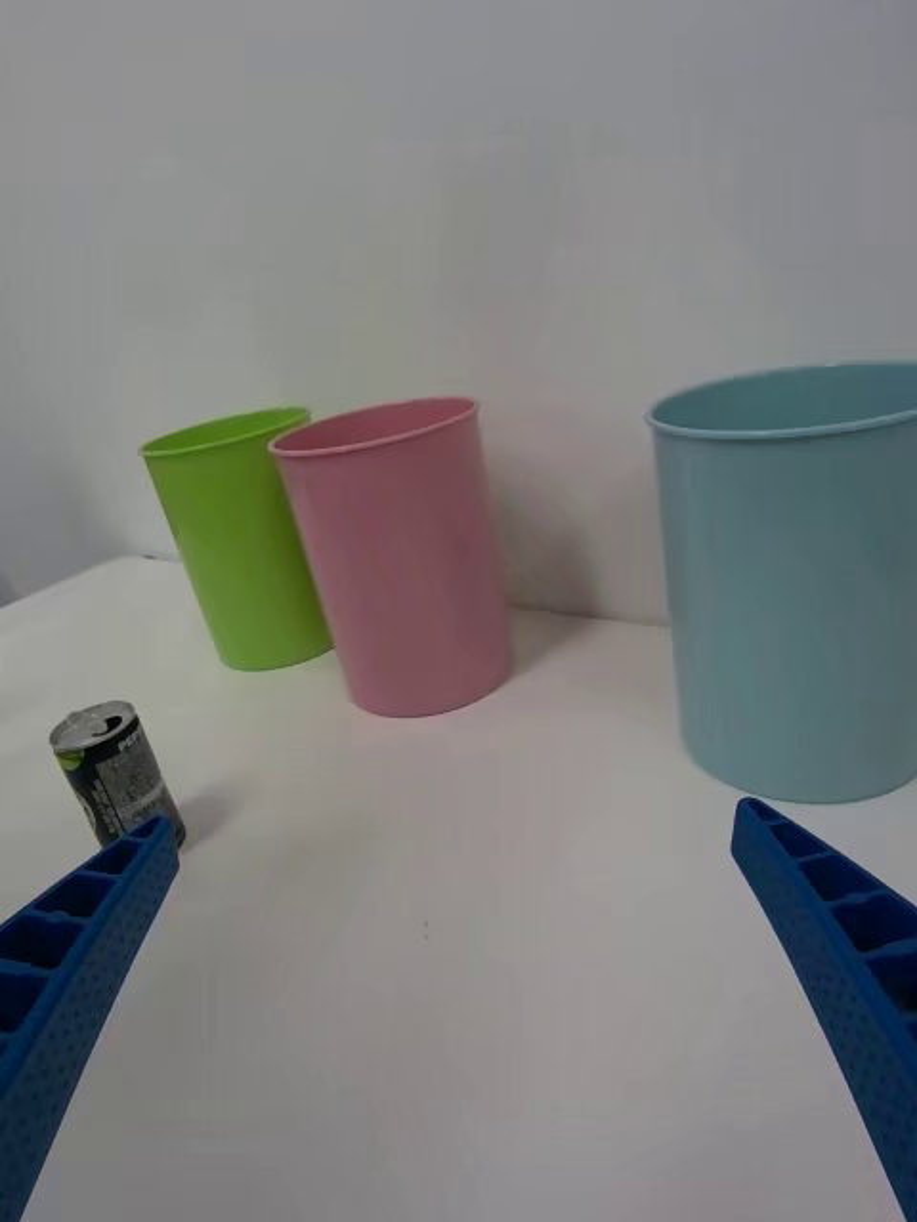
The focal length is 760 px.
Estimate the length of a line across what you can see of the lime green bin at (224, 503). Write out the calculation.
Actual size ≈ 26.4 cm
Edges: (221, 418), (271, 667)
Apparent size = √((271 - 221)² + (667 - 418)²) = 254 px
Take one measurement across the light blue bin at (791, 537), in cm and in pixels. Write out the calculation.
Actual size ≈ 26.6 cm
Edges: (782, 371), (782, 799)
Apparent size = 799 - 371 = 428 px
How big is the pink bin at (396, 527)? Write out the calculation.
Actual size ≈ 26.7 cm
Edges: (368, 409), (450, 710)
Apparent size = √((450 - 368)² + (710 - 409)²) = 312 px
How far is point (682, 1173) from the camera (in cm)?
27.7
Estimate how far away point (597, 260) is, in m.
0.565
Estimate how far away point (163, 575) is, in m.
1.079
